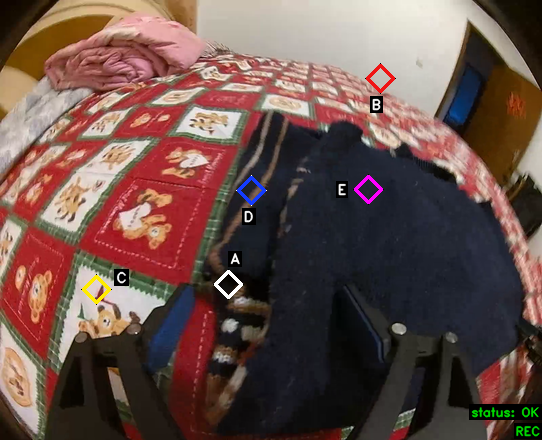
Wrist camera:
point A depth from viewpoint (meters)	0.10
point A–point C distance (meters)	0.09
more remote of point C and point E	point E
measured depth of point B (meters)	1.31
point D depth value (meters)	0.14
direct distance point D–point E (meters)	0.10
